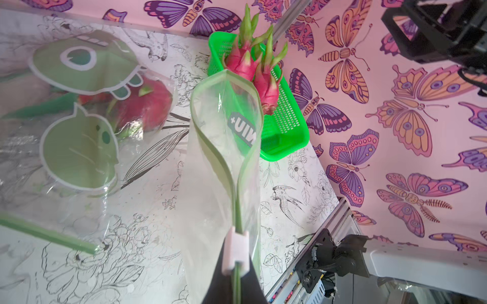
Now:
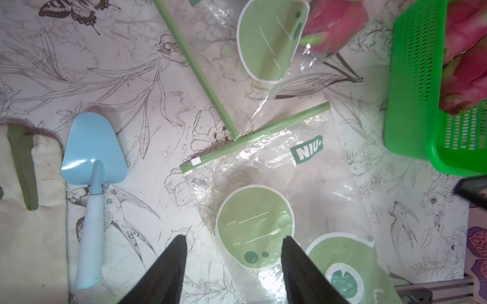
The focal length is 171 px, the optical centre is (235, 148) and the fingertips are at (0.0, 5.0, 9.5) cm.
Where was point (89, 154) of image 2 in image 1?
out of view
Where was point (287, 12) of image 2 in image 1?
[88, 128]
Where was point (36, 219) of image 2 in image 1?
out of view
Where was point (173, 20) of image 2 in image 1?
out of view
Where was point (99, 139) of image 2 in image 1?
out of view
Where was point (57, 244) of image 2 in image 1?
out of view
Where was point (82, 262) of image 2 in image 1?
out of view
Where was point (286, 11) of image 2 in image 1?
[87, 127]
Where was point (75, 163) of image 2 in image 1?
out of view
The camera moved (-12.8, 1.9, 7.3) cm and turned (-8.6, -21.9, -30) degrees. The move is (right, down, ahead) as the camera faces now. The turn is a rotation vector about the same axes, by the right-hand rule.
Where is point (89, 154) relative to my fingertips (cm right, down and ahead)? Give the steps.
Match in image 1: out of view, so can't triangulate
Depth by eye: about 21.6 cm
Right of the camera = (x - centre x) * depth / focal length = (89 - 235) * 21.6 / 171 = -18.4 cm
Down from the camera = (y - centre y) * depth / focal length = (154 - 148) * 21.6 / 171 = 0.8 cm
Offset = (right, down, depth) - fingertips = (-18.4, 0.8, 21.6) - (0.0, 5.0, 9.5) = (-18.4, -4.2, 12.1) cm
If I closed now, would that point be between the fingertips? no
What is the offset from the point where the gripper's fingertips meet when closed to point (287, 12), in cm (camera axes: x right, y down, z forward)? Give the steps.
Match in image 1: (88, 128)
Lens distortion: small
Corrected for the turn = (88, 128) rotated by (8.6, 21.9, 30) degrees = (200, 62)
Shift in x = 200 - 287 = -87 px
Pixels from centre = 200 - 235 = -35 px
Depth = (focal length * move right - pixels from centre * move ahead) / shift = (171 * (-12.8) - (-35) * 7.3) / (-87) = (-2188.8 - (-255.5)) / (-87) = -1933.3 / (-87) = 22.2 cm
Right of the camera: about 6.7 cm
Down from the camera: about -16.7 cm
Offset = (right, down, depth) - fingertips = (6.7, -16.7, 22.2) - (0.0, 5.0, 9.5) = (6.7, -21.7, 12.7) cm
If I closed now, would that point be between the fingertips? no
